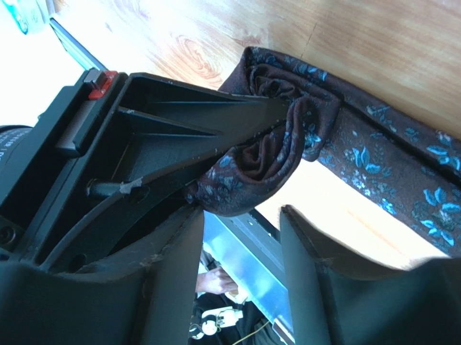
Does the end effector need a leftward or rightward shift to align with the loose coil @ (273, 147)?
Right
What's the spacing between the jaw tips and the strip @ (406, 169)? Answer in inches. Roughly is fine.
3 inches
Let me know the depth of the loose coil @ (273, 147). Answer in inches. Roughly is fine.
5 inches
